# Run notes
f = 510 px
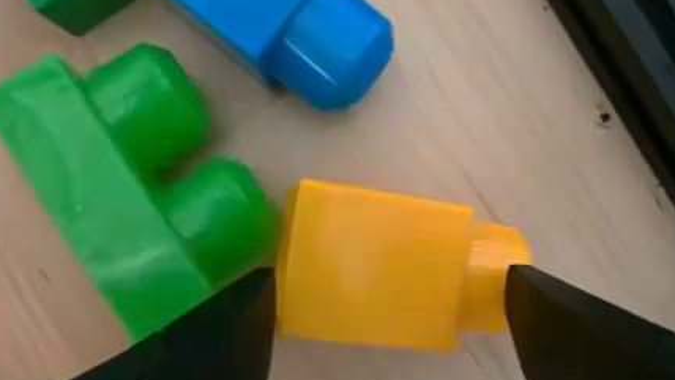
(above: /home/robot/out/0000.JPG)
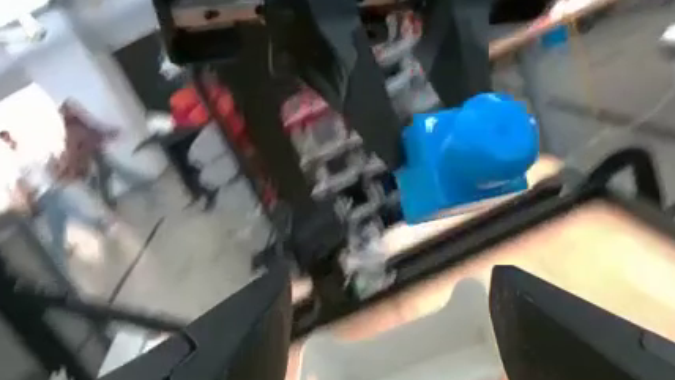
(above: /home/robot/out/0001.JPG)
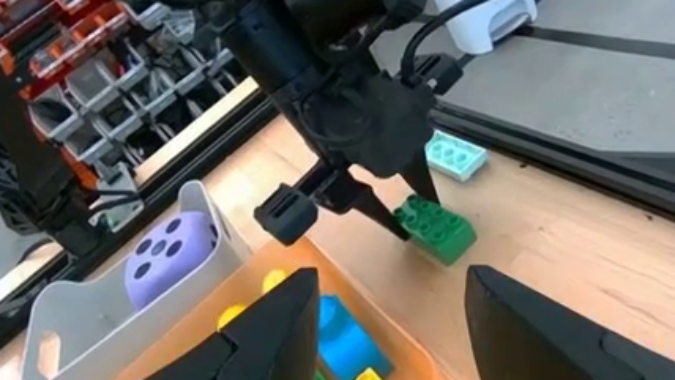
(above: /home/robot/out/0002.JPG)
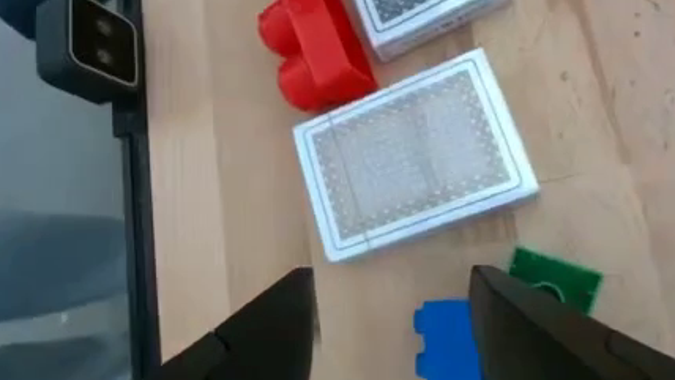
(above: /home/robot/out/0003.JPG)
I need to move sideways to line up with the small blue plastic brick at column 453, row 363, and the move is 29 millimeters right.
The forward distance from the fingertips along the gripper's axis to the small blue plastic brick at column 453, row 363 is 52 millimeters.
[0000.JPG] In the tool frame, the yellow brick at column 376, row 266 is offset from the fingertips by 3 millimeters left, 7 millimeters up and 5 millimeters back.
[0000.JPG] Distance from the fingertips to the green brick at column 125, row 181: 59 millimeters.
